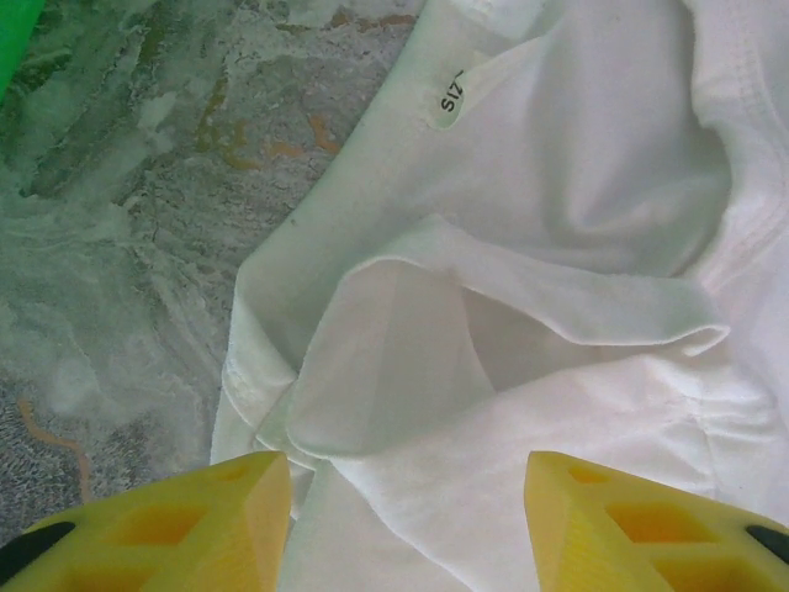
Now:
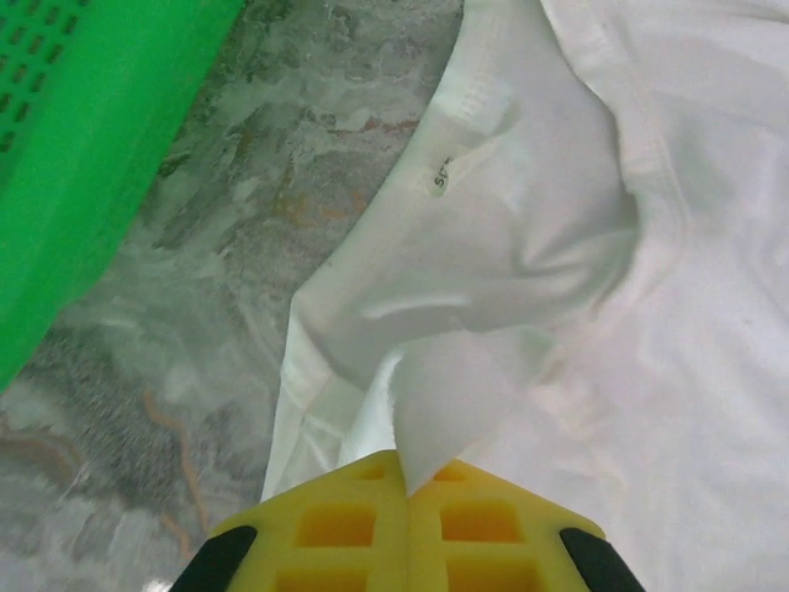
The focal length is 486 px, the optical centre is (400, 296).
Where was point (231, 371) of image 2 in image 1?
[145, 372]
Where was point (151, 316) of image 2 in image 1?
[24, 295]
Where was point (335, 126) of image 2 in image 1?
[288, 19]
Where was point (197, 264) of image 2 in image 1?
[90, 221]
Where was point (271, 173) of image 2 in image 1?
[195, 87]
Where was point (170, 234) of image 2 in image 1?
[47, 176]
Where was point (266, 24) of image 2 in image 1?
out of view
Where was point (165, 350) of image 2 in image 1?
[49, 343]
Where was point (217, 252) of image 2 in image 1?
[118, 202]
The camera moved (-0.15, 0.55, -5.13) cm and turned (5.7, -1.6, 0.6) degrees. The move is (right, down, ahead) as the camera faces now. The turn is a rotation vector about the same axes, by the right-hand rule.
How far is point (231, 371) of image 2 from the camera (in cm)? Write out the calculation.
In image 1: (145, 372)
Lens distortion: small
Corrected for the turn = (145, 372) rotated by (-5.7, 1.6, -0.6) degrees = (158, 424)
Shift in x = 158 − 231 = -73 px
Pixels from centre = 158 − 400 = -242 px
Depth = (focal length × move right − pixels from centre × move ahead) / shift = (486 × (-0.15) − (-242) × (-5.13)) / (-73) = (-72.9 − 1241.46) / (-73) = -1314.36 / (-73) = 18.0 cm
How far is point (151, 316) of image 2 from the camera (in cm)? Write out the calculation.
In image 1: (24, 295)
Lens distortion: small
Corrected for the turn = (24, 295) rotated by (-5.7, 1.6, -0.6) degrees = (44, 347)
Shift in x = 44 − 151 = -107 px
Pixels from centre = 44 − 400 = -356 px
Depth = (focal length × move right − pixels from centre × move ahead) / shift = (486 × (-0.15) − (-356) × (-5.13)) / (-107) = (-72.9 − 1826.28) / (-107) = -1899.18 / (-107) = 17.7 cm
